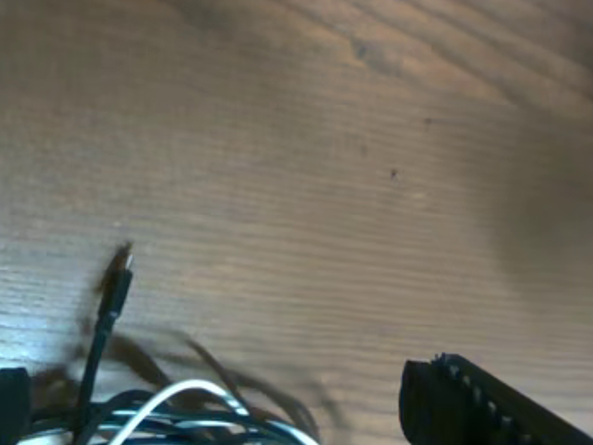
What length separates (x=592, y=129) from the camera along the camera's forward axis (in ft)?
1.087

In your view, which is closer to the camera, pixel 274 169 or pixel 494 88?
pixel 274 169

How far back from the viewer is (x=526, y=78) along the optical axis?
0.304 metres

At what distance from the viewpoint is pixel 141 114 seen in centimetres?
21.1

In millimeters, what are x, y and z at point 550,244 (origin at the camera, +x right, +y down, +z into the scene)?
(136, 12, 326)

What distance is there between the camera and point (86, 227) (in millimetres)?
206

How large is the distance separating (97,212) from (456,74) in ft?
0.604

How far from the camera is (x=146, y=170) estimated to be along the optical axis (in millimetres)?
215

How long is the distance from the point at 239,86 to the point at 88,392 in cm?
13.5

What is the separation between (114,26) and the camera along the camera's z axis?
0.202 meters

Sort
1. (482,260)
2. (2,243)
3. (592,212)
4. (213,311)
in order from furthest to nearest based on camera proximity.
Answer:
(592,212)
(482,260)
(213,311)
(2,243)

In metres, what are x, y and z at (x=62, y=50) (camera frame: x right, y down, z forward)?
(-0.087, -0.064, 0.194)

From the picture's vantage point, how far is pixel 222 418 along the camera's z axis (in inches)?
8.94

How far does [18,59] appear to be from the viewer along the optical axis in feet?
0.614

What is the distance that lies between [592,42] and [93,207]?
281mm

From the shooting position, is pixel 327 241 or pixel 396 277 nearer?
pixel 327 241

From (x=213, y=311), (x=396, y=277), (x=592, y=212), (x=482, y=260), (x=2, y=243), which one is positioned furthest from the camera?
(x=592, y=212)

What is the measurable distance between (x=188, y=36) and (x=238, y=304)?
11.4 cm

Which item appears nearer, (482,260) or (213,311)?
(213,311)

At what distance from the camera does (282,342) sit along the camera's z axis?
0.253 metres

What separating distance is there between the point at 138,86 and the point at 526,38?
205mm

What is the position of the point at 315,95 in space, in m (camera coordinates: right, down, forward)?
(0.007, -0.056, 0.247)

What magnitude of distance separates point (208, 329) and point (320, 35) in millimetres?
136
